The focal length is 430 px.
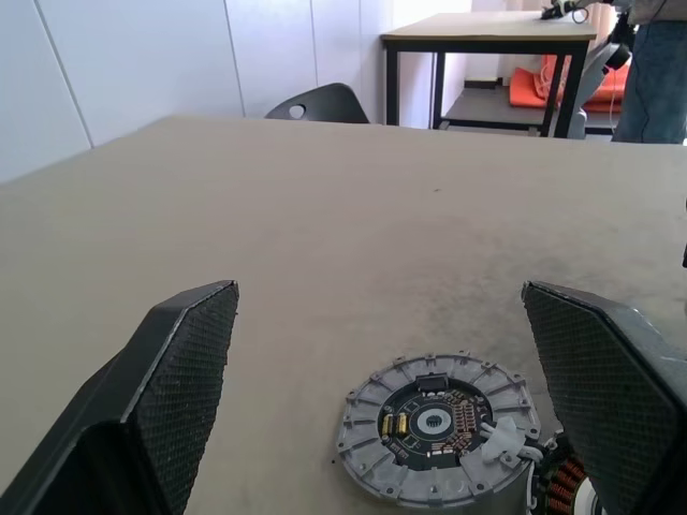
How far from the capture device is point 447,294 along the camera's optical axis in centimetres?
30.4

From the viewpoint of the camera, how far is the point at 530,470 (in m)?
0.154

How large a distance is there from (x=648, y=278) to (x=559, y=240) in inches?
2.82

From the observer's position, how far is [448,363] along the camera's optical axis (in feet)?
0.719

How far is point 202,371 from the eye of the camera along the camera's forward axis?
0.081m

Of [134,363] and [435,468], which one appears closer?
[134,363]

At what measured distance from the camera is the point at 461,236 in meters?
0.371

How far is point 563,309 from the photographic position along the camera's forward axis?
3.38 inches

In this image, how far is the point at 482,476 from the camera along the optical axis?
15.8 centimetres

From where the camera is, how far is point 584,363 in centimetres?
7.8

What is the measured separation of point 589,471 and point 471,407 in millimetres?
120

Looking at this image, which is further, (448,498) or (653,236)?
(653,236)

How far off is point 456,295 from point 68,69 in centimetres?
73.3

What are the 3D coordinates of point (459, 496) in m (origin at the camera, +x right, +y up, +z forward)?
(0.042, -0.087, 0.154)

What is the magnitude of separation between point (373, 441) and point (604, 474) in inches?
5.00

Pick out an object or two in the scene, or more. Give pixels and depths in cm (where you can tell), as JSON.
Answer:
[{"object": "spoked rotor", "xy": [564, 484], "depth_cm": 15.4}, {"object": "dark chair", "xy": [320, 104]}, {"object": "table", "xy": [323, 215]}, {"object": "lid", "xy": [435, 428], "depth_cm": 18.7}]

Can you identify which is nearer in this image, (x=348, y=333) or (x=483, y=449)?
(x=483, y=449)

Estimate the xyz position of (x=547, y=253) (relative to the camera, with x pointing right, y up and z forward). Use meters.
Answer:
(0.161, 0.006, 0.335)
